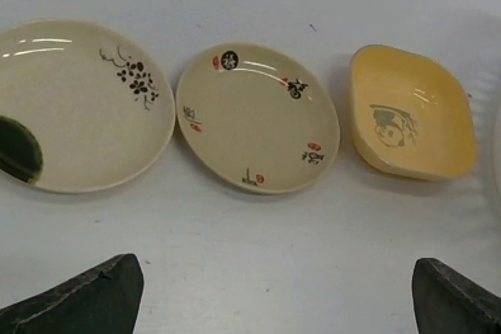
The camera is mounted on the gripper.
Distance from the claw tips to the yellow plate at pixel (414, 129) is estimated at 411 mm.
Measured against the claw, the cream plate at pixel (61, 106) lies left.
